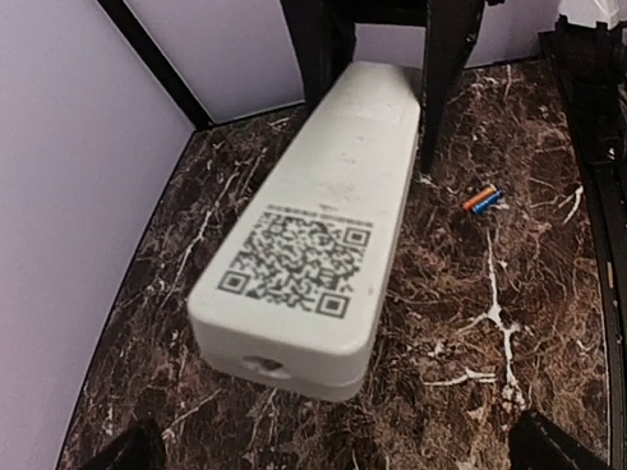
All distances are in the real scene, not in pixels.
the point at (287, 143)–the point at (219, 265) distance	66.4 centimeters
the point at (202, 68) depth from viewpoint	85.6 centimeters
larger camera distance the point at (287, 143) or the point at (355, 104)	the point at (287, 143)
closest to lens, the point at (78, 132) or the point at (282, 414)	the point at (282, 414)
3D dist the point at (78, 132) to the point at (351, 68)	68.0 centimeters
